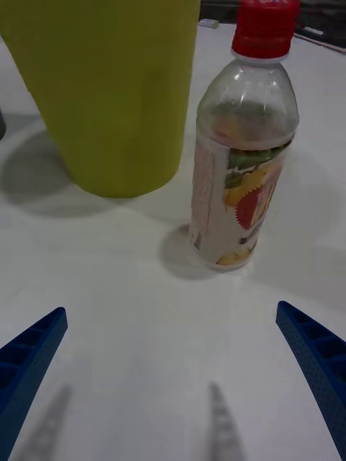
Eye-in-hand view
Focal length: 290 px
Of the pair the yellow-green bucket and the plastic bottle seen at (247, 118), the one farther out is the yellow-green bucket.
